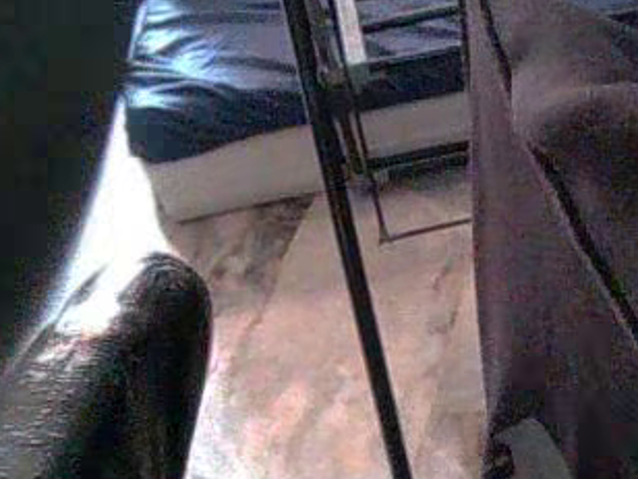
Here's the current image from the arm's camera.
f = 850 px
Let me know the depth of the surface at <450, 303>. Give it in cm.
roughly 99.8 cm
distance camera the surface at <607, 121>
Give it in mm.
roughly 124 mm
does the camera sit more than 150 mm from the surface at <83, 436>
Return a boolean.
false
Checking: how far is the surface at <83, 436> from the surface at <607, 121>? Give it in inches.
roughly 3.6 in
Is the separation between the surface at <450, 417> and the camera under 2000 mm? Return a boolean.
true
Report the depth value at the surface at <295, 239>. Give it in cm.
roughly 116.8 cm
